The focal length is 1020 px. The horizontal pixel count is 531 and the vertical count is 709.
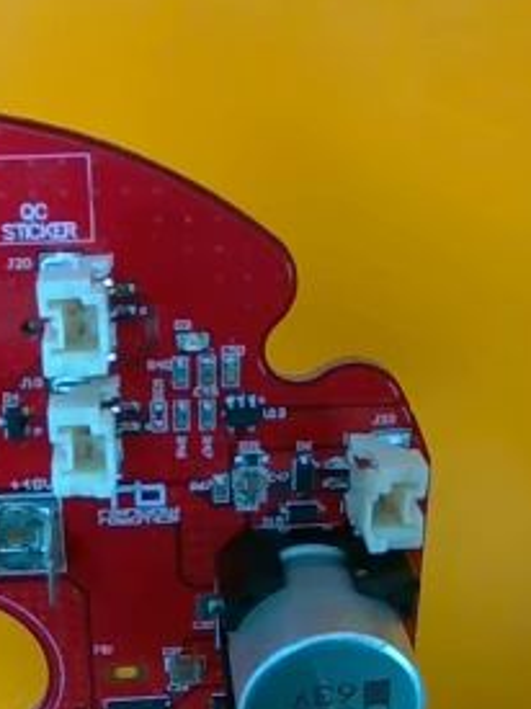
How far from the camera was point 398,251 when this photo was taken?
0.168 m

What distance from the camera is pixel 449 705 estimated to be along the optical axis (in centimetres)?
19.7

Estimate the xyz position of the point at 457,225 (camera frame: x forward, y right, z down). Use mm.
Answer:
(167, 31, -21)

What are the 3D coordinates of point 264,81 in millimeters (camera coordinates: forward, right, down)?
(158, 0, -42)

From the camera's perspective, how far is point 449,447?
7.07 inches

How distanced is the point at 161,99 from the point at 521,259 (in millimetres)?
64

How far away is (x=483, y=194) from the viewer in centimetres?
16.6

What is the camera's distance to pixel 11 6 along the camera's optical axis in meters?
0.152

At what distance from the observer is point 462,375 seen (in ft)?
0.575

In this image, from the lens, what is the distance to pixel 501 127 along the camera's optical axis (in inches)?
6.40

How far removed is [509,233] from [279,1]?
52mm

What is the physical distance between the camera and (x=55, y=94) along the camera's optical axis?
6.18 inches

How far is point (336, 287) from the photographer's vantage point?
169mm

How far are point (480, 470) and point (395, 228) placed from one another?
4.6 centimetres

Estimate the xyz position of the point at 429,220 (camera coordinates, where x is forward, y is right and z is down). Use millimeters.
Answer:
(166, 26, -21)
